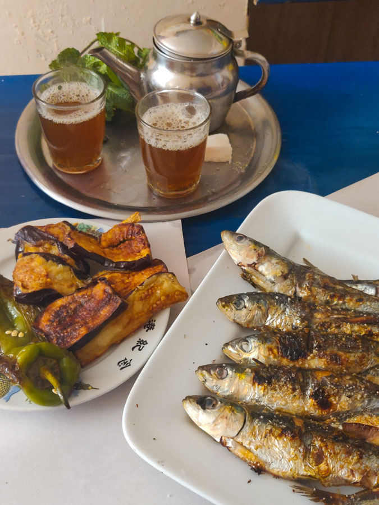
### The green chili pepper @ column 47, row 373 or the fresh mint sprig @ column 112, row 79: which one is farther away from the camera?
The fresh mint sprig is deeper.

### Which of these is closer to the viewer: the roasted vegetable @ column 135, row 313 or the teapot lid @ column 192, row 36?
It's the roasted vegetable.

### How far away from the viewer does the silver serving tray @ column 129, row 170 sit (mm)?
The camera is 864mm from the silver serving tray @ column 129, row 170.

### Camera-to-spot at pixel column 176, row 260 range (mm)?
I'd say 763mm.

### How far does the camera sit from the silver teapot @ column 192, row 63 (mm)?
826mm or so.

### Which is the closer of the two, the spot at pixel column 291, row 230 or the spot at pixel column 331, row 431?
Closer: the spot at pixel column 331, row 431

